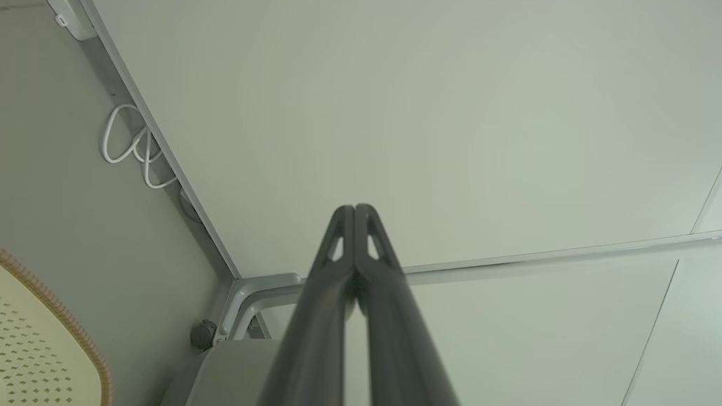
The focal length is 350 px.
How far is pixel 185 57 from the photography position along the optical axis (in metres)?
0.61

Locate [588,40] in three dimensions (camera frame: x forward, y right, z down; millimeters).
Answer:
(573, 398, -285)

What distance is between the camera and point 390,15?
56.1cm

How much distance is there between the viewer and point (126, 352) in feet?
2.10

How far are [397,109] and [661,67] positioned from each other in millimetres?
489

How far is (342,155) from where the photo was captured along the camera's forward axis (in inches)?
28.41

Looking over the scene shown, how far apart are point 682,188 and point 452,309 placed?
63.5cm

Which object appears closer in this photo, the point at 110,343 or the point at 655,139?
the point at 110,343

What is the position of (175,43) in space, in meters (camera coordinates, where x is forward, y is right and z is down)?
(0.592, -0.328, -0.283)

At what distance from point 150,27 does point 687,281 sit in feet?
4.50

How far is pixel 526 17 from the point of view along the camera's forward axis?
55.7 centimetres

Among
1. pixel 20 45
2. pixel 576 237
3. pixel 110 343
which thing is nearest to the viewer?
pixel 20 45

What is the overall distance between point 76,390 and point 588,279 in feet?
3.58

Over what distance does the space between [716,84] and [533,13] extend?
401mm

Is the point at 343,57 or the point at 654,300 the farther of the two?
the point at 654,300

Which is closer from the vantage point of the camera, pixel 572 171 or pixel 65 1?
pixel 65 1

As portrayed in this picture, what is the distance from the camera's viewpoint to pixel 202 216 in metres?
0.83

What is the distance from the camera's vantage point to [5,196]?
466mm

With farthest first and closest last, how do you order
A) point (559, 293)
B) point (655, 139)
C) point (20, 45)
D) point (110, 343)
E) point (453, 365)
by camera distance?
1. point (453, 365)
2. point (559, 293)
3. point (655, 139)
4. point (110, 343)
5. point (20, 45)

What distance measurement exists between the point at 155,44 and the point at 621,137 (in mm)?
917

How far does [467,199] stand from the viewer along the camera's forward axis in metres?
0.78

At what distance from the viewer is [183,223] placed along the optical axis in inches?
33.87

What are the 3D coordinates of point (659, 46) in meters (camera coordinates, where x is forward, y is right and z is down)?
(0.570, 0.530, -0.279)
